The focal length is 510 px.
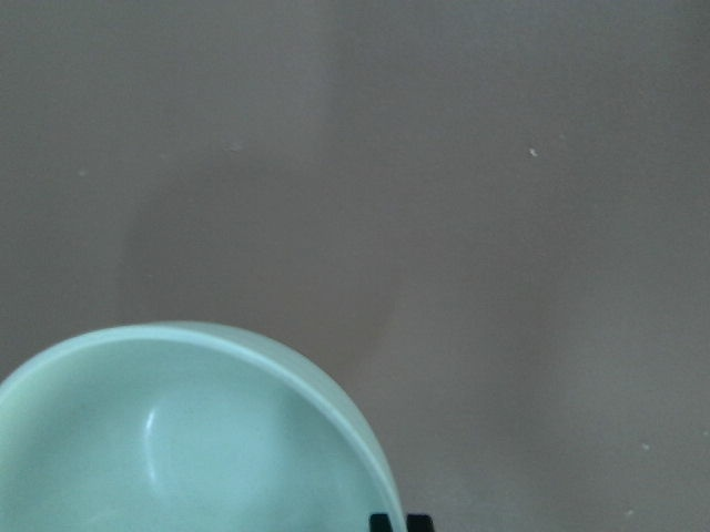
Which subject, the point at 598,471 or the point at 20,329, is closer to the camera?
the point at 598,471

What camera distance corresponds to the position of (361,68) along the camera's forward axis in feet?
0.683

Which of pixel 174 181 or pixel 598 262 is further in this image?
pixel 174 181

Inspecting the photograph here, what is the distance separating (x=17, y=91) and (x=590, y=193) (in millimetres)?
259

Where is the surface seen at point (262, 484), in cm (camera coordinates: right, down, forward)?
(-3.6, 8.6, 19.9)

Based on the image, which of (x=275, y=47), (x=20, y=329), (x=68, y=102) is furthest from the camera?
(x=20, y=329)

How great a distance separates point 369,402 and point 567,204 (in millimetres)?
119

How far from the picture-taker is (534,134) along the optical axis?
200 mm

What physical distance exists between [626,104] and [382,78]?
0.093 m

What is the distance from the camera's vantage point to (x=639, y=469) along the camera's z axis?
0.215 metres

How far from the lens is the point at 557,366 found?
0.701ft

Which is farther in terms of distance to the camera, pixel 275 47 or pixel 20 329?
pixel 20 329

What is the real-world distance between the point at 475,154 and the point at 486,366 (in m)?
0.089

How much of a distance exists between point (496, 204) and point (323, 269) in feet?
0.257

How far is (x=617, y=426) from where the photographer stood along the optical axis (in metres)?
0.213

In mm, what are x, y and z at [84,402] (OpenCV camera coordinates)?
(-101, 51, 190)

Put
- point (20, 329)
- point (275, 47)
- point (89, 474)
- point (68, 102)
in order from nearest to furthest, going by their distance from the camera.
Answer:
point (89, 474)
point (275, 47)
point (68, 102)
point (20, 329)

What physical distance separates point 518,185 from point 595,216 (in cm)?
3.2

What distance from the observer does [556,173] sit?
20.1 centimetres

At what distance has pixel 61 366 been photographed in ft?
0.614

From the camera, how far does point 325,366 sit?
9.19 inches

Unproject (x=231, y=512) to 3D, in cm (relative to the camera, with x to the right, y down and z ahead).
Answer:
(-4.8, 9.6, 19.8)

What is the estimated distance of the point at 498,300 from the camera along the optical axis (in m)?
0.214
